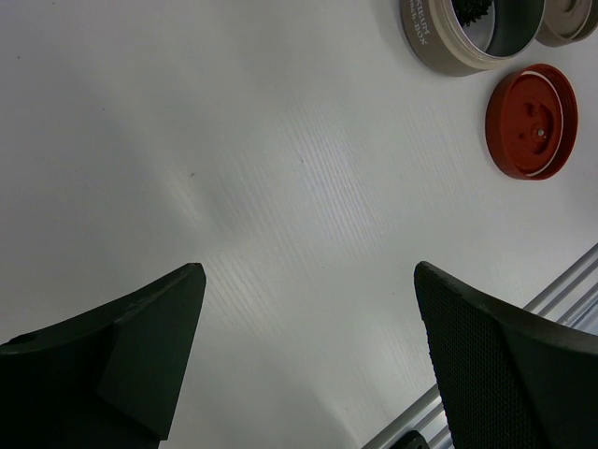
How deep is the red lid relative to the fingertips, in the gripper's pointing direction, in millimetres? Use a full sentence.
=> The gripper's remaining advance to be level with the red lid is 262 millimetres.
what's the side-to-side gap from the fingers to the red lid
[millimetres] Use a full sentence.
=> Measured left/right from the fingertips, the red lid sits 239 millimetres right.
